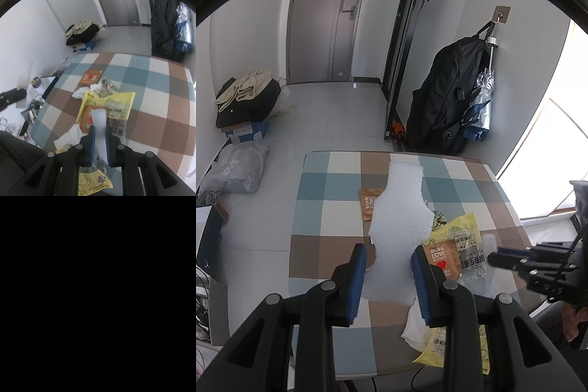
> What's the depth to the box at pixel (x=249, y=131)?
About 922 millimetres.
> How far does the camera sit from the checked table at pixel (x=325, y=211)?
About 274 millimetres.
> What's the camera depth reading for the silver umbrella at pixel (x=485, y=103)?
About 416 millimetres.
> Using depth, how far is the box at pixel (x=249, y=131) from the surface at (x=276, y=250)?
About 881 millimetres.
